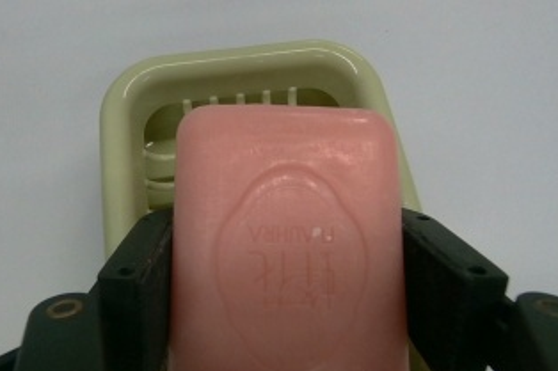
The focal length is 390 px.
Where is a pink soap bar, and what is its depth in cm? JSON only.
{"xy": [286, 345], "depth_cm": 7.6}
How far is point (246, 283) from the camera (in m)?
0.077
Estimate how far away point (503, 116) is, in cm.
15.2
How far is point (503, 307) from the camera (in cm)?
6.8
